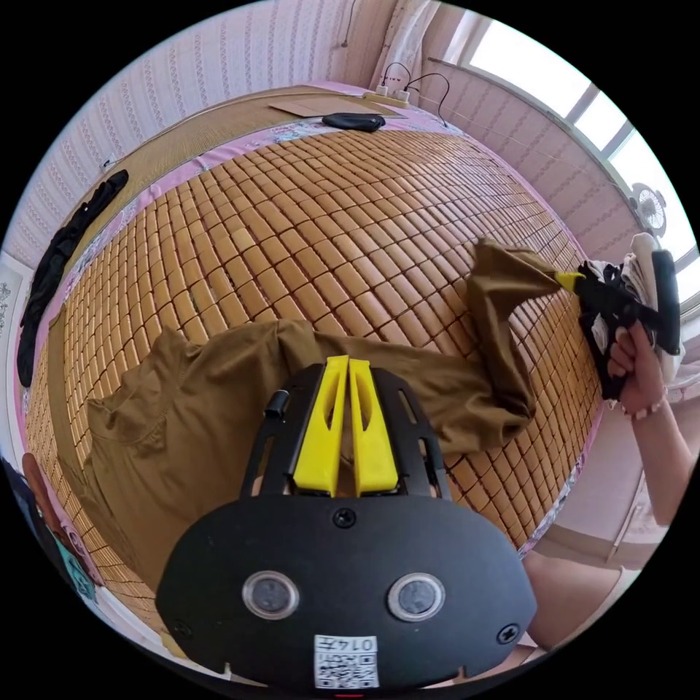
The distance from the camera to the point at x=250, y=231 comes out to 19.0 centimeters.
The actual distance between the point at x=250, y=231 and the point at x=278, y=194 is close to 7.5 centimeters.
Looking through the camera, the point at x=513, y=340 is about 19.6 centimeters away.
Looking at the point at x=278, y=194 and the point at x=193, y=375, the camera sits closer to the point at x=193, y=375.
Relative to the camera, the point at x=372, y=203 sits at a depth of 22.4 centimeters.
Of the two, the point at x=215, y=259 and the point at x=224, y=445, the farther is the point at x=215, y=259.
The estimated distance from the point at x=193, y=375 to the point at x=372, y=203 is 28.3 centimeters.
